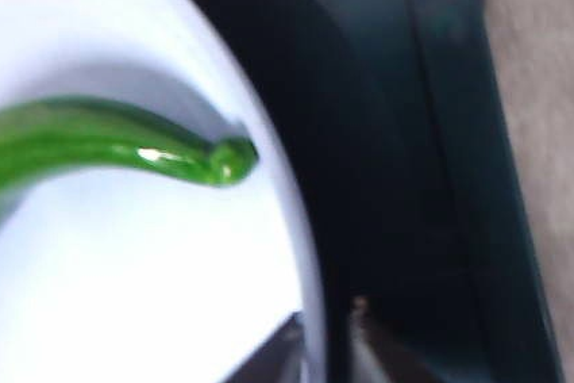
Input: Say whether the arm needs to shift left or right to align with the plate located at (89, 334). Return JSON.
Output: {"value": "left"}
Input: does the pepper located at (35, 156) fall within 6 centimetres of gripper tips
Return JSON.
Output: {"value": false}
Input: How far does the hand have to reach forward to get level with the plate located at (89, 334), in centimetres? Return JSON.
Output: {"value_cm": 5.1}
